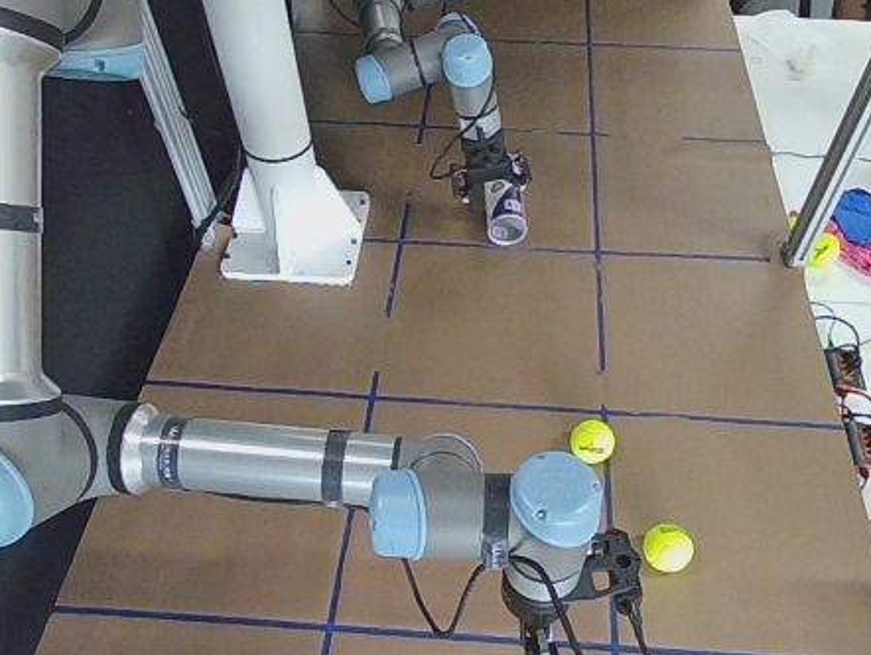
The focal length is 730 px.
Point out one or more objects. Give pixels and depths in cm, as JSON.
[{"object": "yellow tennis ball on desk", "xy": [824, 253], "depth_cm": 155.3}, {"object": "aluminium frame post", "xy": [862, 123], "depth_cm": 117.8}, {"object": "blue cloth ball", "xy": [858, 214], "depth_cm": 167.0}, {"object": "orange black power strip", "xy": [844, 363], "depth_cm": 138.3}]
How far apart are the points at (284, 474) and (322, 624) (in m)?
0.381
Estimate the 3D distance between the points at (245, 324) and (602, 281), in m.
0.684
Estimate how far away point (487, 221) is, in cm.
148.6
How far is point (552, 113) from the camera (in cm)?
174.3
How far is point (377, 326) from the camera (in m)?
1.350
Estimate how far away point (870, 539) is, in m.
1.107
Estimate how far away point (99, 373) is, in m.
1.298
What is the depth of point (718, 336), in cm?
133.8
